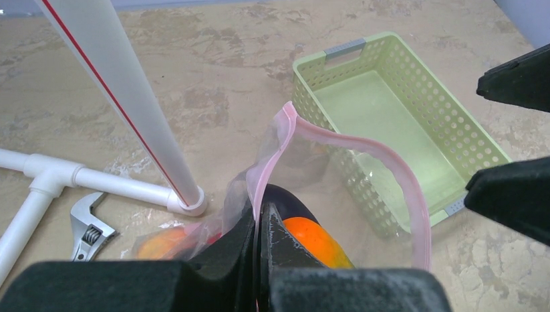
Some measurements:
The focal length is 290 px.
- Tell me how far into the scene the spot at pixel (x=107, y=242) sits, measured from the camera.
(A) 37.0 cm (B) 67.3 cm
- A
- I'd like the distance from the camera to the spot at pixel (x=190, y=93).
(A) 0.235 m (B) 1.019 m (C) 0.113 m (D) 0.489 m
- D
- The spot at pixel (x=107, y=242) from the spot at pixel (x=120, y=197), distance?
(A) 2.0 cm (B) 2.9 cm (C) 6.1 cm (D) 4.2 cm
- C
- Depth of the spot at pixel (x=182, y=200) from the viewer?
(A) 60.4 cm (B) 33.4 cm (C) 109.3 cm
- B
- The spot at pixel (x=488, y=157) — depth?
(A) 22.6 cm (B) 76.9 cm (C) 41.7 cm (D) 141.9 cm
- C
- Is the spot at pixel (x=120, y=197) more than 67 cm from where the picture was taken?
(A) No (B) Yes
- A
